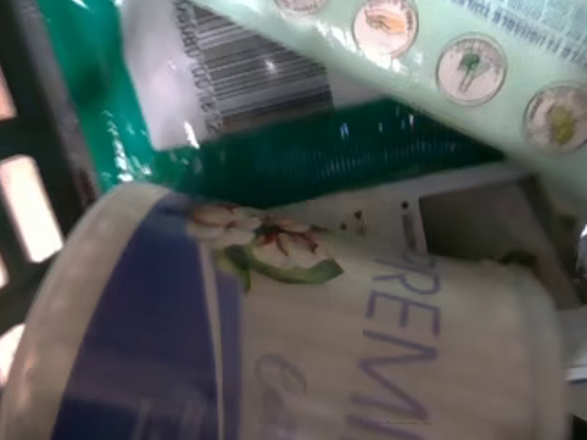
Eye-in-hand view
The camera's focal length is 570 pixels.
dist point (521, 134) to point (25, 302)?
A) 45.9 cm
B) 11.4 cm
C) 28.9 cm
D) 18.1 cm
B
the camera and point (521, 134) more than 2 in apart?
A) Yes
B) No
A
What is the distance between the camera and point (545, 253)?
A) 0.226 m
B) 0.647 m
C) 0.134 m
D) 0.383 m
C
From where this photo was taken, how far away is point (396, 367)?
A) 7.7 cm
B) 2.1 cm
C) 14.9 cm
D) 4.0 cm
A
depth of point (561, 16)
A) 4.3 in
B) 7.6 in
A
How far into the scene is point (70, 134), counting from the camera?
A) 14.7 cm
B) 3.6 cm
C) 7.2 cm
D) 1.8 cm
A
